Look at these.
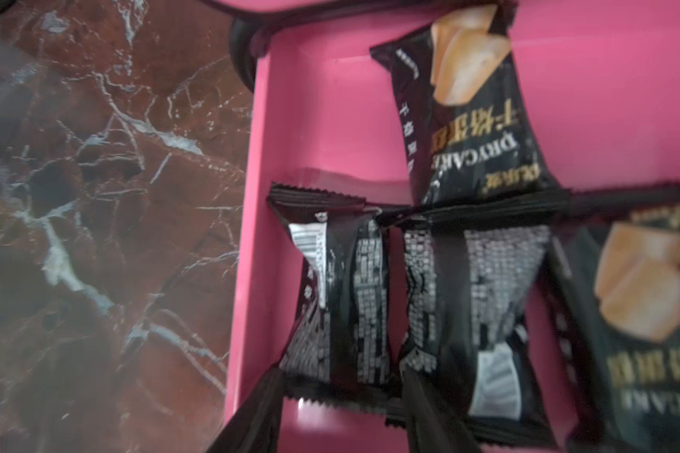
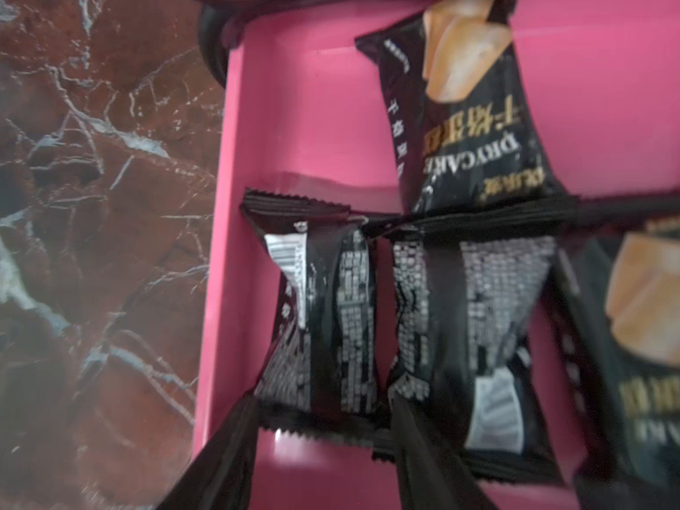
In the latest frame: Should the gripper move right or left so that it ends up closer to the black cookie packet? Right.
